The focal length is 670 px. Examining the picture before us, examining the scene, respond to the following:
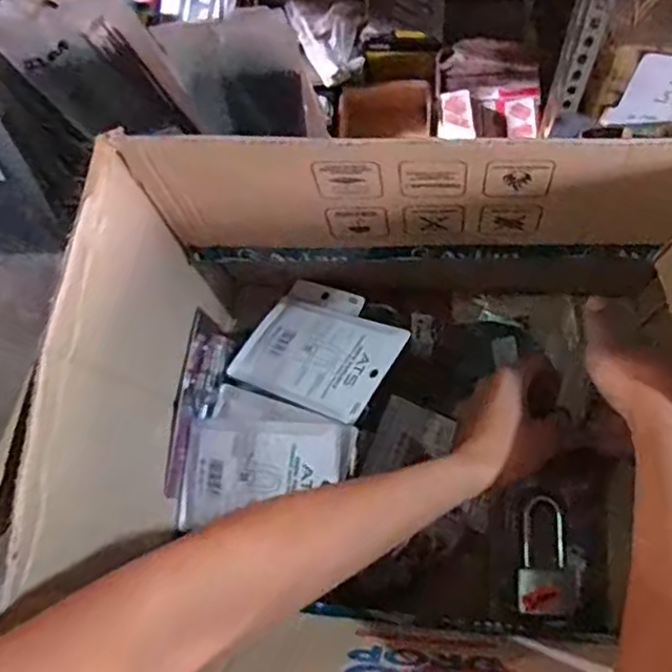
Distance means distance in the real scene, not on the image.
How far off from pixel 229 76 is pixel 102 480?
323 millimetres

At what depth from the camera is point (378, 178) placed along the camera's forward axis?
467 mm

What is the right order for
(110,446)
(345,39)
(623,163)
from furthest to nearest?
(345,39)
(110,446)
(623,163)

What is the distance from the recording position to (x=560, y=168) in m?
0.438

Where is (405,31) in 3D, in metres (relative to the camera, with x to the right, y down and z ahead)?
(0.108, -0.466, 0.984)

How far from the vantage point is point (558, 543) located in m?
0.620

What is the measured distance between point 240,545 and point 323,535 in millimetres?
55

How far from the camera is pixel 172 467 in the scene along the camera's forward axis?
2.040 feet

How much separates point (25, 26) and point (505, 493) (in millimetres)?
552

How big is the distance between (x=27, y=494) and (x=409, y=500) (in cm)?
22.6

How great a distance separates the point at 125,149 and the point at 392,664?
0.375m

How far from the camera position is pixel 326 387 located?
23.64 inches

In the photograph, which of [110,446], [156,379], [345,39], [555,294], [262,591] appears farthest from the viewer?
[345,39]

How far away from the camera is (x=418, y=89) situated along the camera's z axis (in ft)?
3.206

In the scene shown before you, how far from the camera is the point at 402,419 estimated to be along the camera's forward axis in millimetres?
646

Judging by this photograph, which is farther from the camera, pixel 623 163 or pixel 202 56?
pixel 202 56

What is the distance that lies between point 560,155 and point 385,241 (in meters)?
0.175

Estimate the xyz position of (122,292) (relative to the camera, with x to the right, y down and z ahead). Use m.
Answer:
(-0.153, -0.033, 0.513)

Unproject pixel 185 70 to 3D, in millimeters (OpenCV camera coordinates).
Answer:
(-116, -209, 532)

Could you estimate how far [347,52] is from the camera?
1.001 meters

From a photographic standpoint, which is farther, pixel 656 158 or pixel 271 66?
pixel 271 66

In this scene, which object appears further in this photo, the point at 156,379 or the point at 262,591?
the point at 156,379

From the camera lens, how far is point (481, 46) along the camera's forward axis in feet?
3.179
